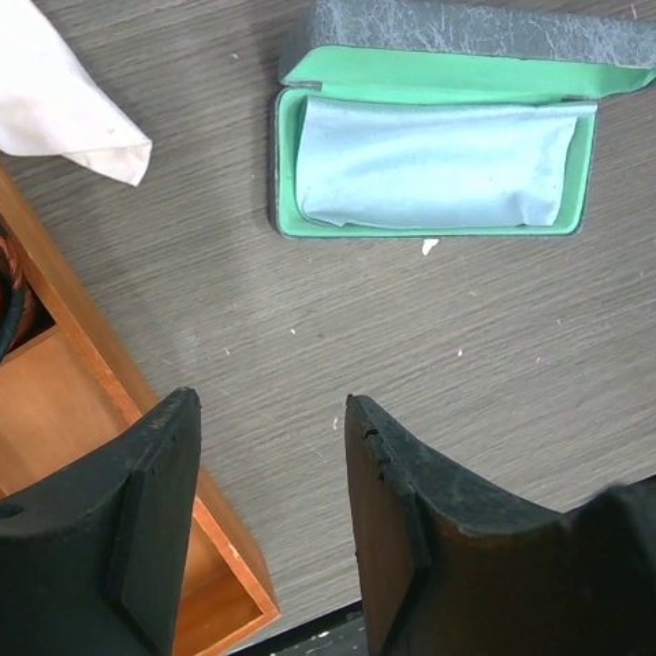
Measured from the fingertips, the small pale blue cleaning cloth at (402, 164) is 179 mm away.
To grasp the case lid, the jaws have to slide right.
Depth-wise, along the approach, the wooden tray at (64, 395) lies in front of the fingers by 76 mm.
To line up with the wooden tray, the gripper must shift left.
